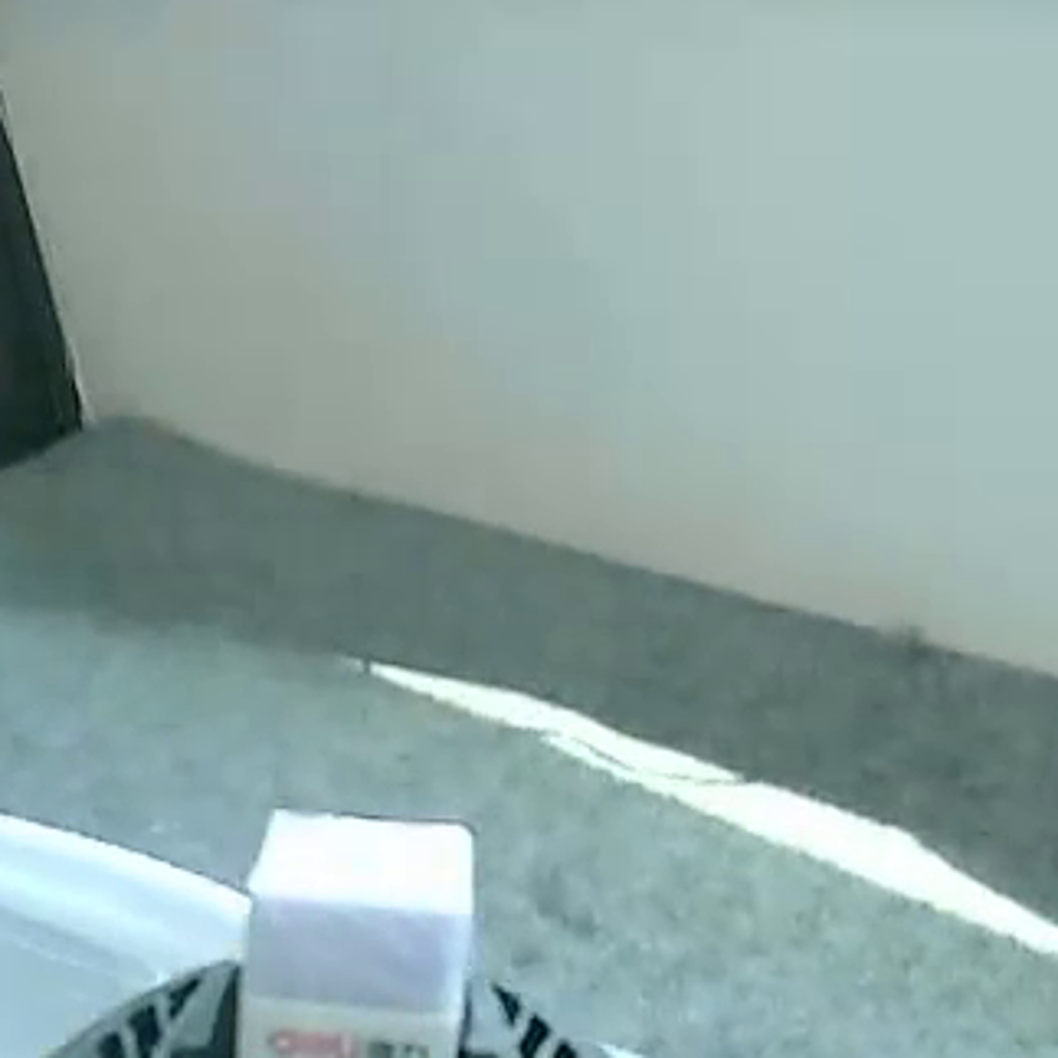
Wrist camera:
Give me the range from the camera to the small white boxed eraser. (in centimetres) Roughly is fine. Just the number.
12

